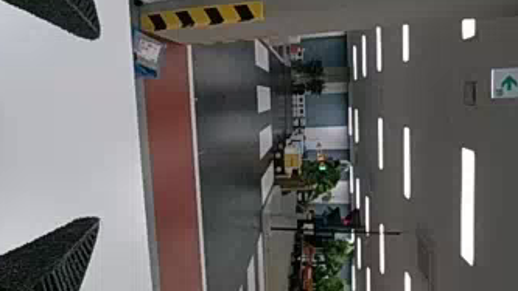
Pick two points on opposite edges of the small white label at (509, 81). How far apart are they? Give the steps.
True size ≈ 21.2 cm
Opposite edges: (509, 69), (509, 97)
Apparent size = 97 − 69 = 28 px
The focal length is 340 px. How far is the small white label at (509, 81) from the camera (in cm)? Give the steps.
Distance from the camera = focal length × true size ÷ apparent size = 340 × 21.2 ÷ 28 = 257.4 cm
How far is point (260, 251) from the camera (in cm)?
626.2
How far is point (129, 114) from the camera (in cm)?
51.1
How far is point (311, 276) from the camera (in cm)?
1070.3
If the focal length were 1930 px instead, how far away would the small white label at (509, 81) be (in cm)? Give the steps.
Distance from the camera = focal length × true size ÷ apparent size = 1930 × 21.2 ÷ 28 = 1461.3 cm
